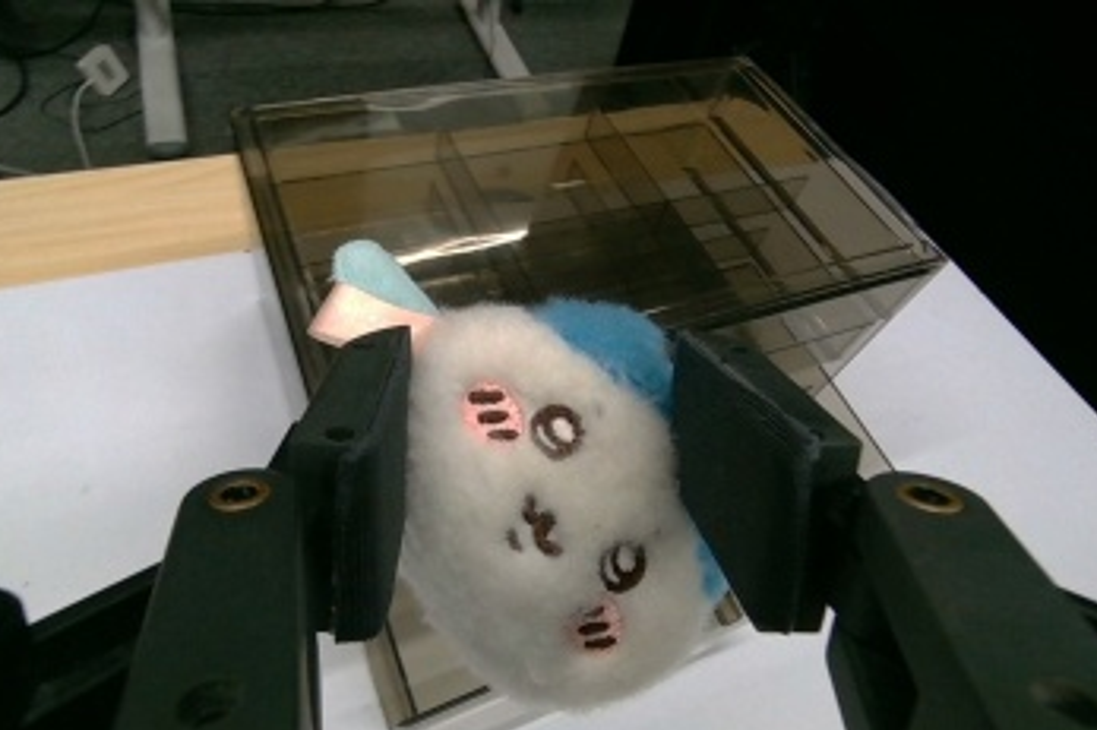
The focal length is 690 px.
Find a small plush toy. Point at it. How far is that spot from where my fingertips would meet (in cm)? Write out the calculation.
Where the fingertips would meet: pixel (557, 391), depth ≈ 11.2 cm
Small plush toy: pixel (557, 570), depth ≈ 8.3 cm
Ahead = object depth - fingertip depth = 8.3 - 11.2 = -2.9 cm
Right of the fingertips ≈ -0.2 cm
Down from the fingertips ≈ 2.1 cm
Total distance = √(ahead² + right² + down²) = √((-2.9)² + (-0.2)² + 2.1²) = 3.6 cm
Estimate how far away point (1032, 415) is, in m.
0.361
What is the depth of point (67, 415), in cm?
27.5
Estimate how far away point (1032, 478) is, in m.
0.337
